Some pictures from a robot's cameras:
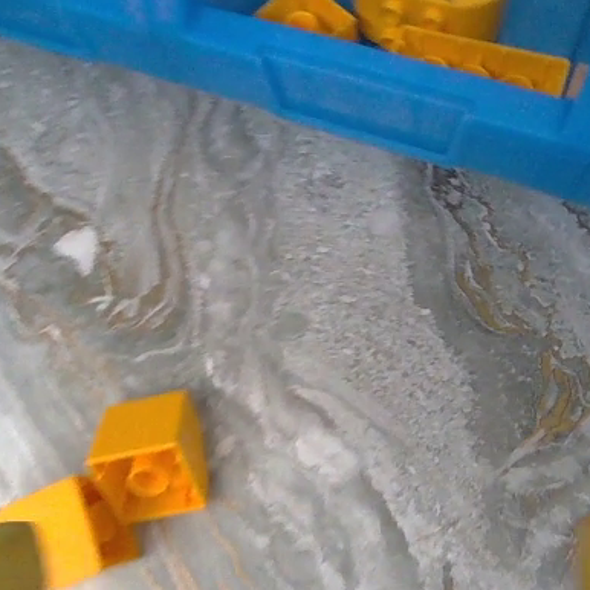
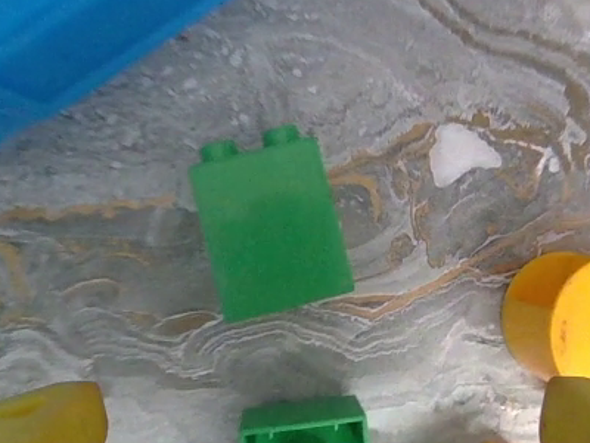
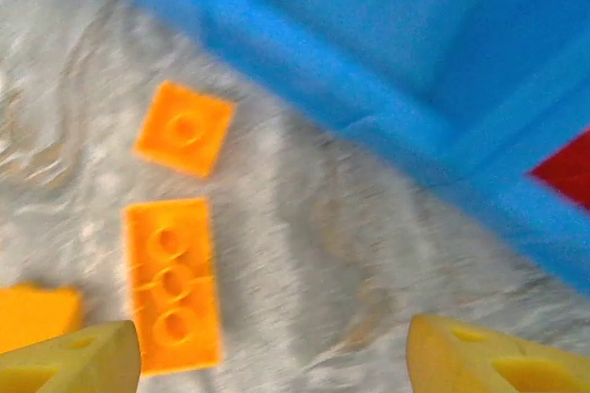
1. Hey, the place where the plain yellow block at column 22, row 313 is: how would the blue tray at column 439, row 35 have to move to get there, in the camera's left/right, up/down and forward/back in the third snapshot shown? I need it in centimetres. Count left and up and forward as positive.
(17.9, -12.3, -6.2)
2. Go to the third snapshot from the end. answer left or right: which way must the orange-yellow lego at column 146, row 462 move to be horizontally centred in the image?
right
